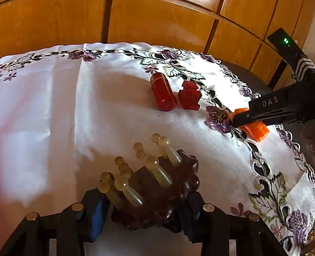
The camera sees the white embroidered cloth at 40,122 at a depth of 13.5 cm.
As far as I can tell, the red cylinder at 163,94 is 20.0 cm from the camera.
The image puts the spot at pixel 190,162 at a depth of 10.1 cm.
Of the spot at pixel 219,212 and the spot at pixel 109,25, the more distant from the viewpoint is the spot at pixel 109,25.
The z-distance from the camera to the spot at pixel 190,248 is 9.2 cm.
